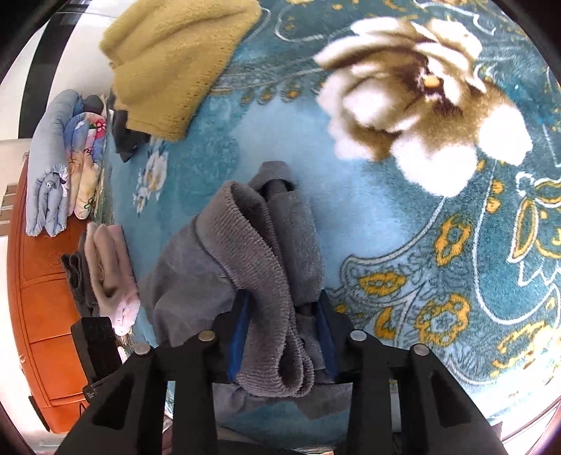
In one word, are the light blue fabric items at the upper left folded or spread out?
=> Folded
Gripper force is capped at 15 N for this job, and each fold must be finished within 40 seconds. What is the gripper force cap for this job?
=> 15 N
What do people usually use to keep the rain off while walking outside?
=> An umbrella
Which is more close to camera, the mustard knit garment at 168,70 or the grey garment at 245,252? Reply in plain English.
=> the grey garment
Is the spot at pixel 212,300 more in the foreground than the spot at pixel 138,126? Yes or no?
=> yes
Where along the depth axis is the spot at pixel 404,337, counting from the camera? Report lengths in millimeters. Reply in plain English.
=> 110 millimeters or so.
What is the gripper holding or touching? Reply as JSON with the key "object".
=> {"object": "grey garment"}
Need to know if the dark garment at 126,140 is further from the camera than the carpet at 386,228. Yes or no?
=> yes
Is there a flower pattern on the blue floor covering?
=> Yes, there is
